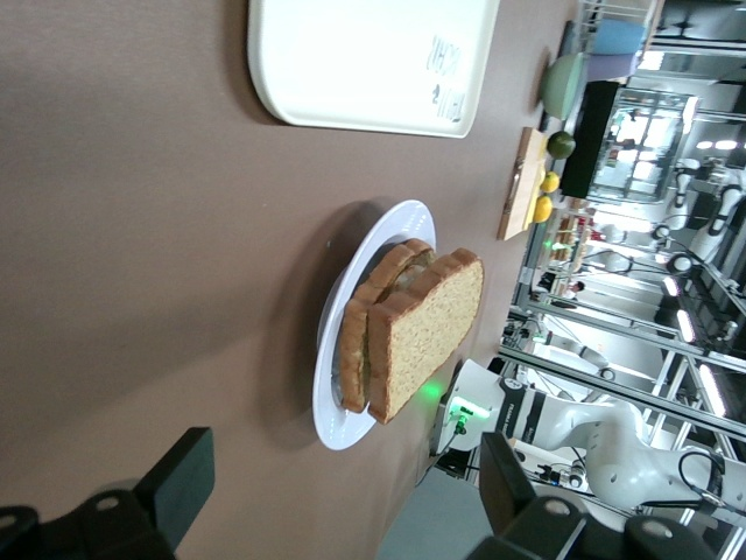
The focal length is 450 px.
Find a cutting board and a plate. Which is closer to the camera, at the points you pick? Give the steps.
Cutting board: at (519, 207), depth ~ 102.7 cm
Plate: at (340, 428), depth ~ 37.1 cm
Comparison: 37.1 < 102.7
Closer: plate
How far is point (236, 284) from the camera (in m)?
0.25
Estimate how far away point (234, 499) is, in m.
0.31
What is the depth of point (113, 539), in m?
0.09
